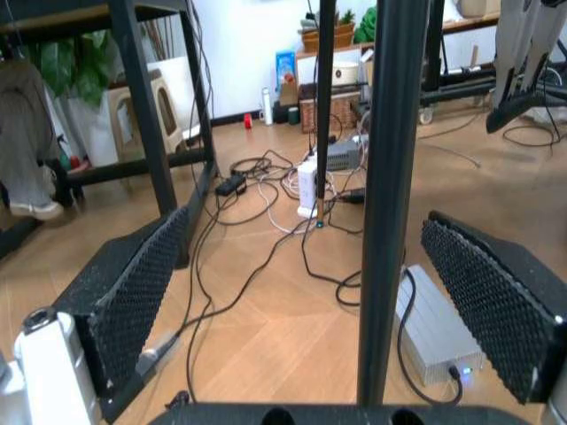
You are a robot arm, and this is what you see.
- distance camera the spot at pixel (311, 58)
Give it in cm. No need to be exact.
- 212 cm, roughly.
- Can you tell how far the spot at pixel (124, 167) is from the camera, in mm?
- The camera is 1595 mm from the spot at pixel (124, 167).
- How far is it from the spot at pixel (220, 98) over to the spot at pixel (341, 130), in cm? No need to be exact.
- I get 115 cm.
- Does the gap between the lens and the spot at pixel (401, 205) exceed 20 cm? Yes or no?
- yes
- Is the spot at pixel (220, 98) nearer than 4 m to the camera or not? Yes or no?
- yes
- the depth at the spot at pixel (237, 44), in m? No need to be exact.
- Roughly 2.37 m from the viewpoint.
